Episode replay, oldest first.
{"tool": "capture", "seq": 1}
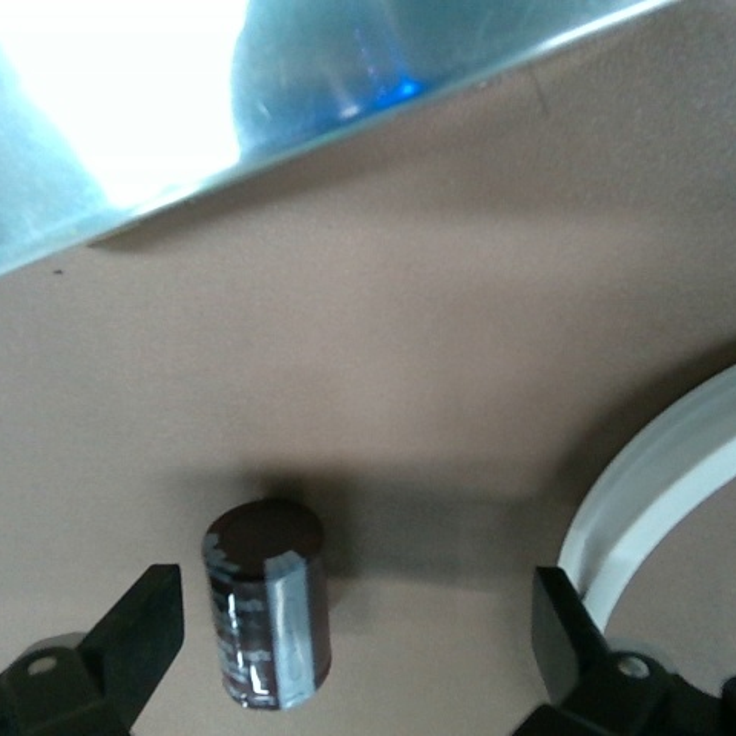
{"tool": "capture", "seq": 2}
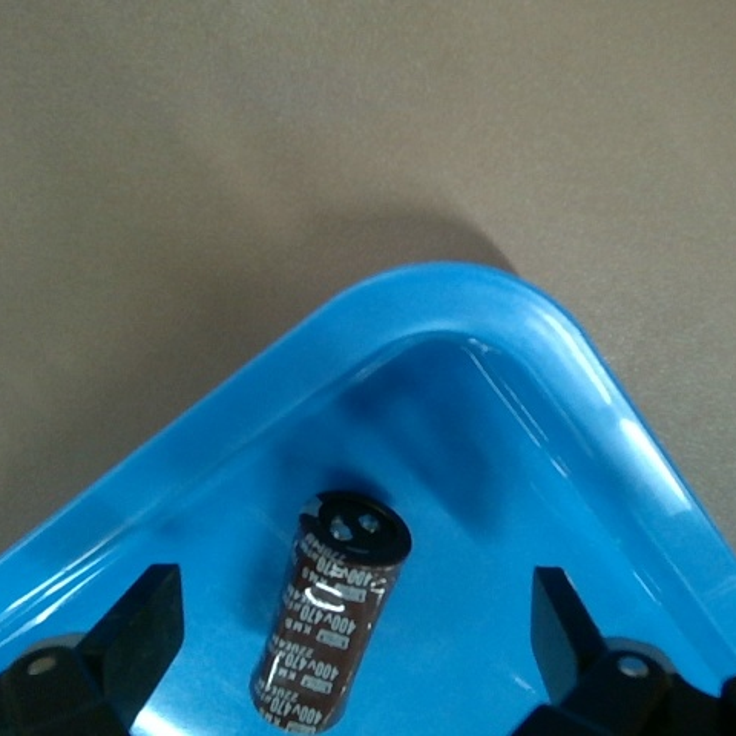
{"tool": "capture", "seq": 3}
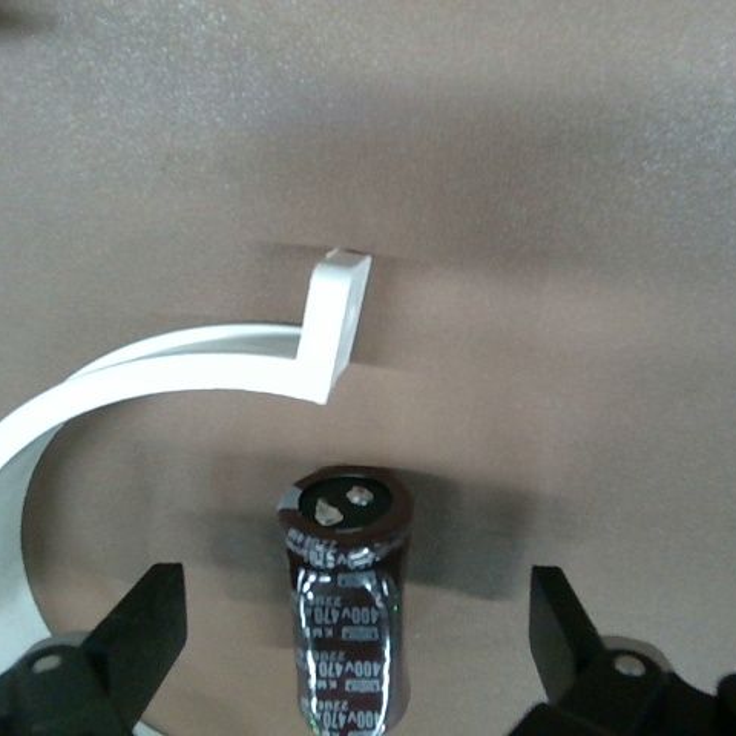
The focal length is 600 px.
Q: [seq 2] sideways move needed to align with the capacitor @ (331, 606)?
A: 0.5 cm left.
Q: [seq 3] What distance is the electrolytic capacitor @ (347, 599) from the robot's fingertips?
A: 4.1 cm.
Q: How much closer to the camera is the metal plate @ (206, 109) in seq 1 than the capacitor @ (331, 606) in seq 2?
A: 5.9 cm.
